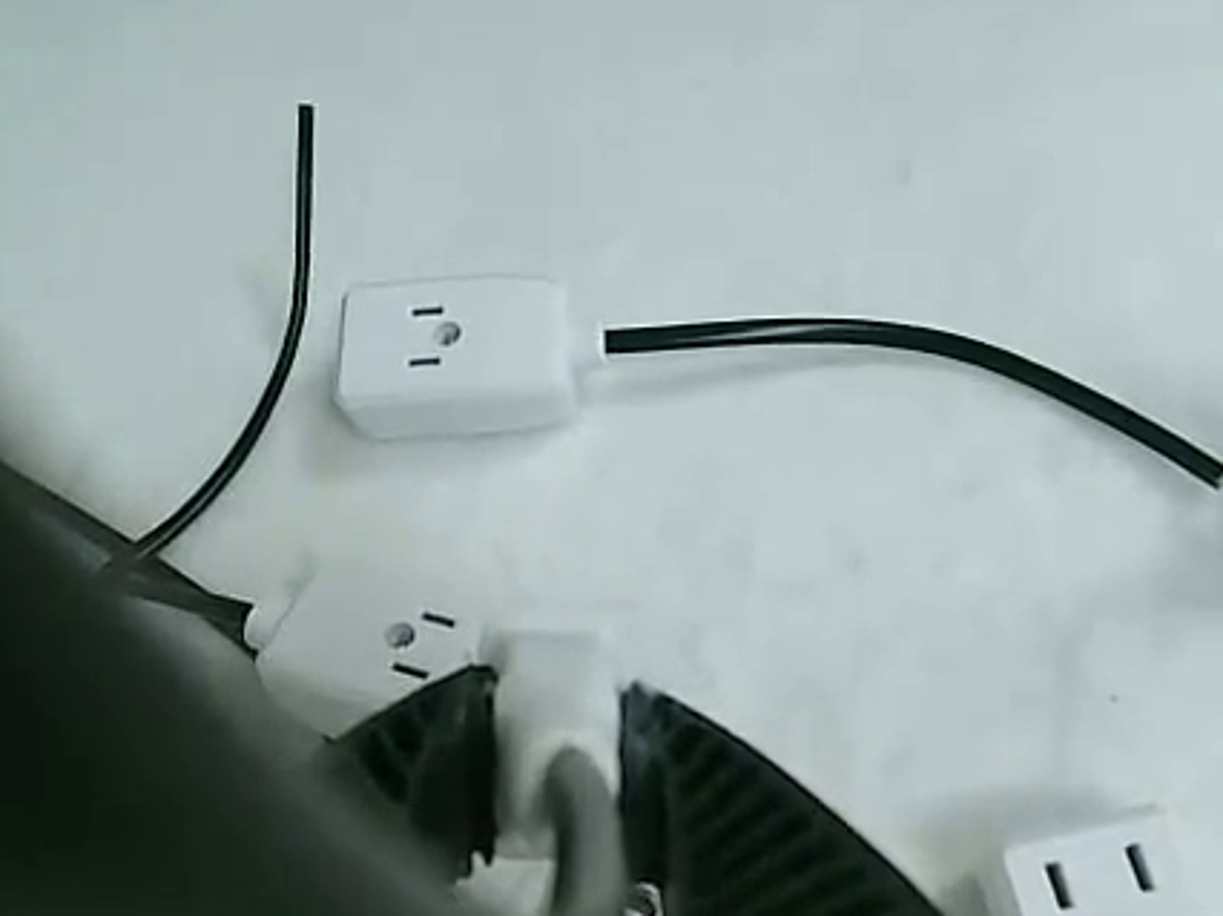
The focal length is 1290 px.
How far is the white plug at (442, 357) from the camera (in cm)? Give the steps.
Physical span ~ 5.5 cm
Edge pixels: (340, 363), (598, 348)
Span in pixels = sqrt((598 - 340)**2 + (363 - 348)**2) = 258 px
Depth = focal length * physical span / span in pixels = 1290 * 5.5 / 258 = 27.5 cm
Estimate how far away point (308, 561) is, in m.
0.276
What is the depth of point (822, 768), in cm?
23.4
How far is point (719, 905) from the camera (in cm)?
10.1
